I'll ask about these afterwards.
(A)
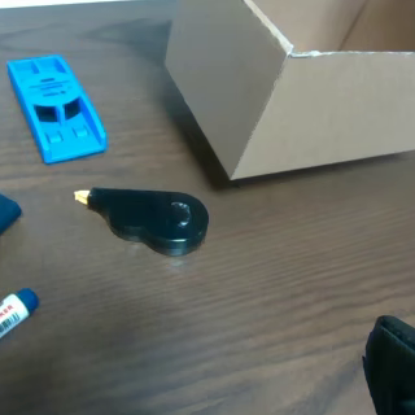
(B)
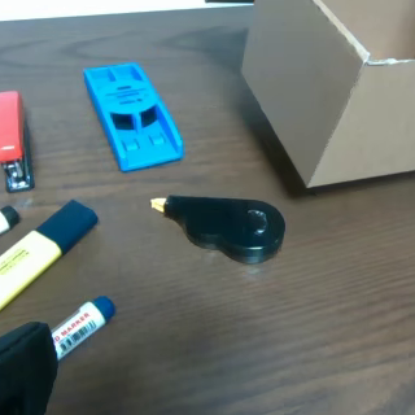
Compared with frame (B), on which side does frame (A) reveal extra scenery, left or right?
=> right
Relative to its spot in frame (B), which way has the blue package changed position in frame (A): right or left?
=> left
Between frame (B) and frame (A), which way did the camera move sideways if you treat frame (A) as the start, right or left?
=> left
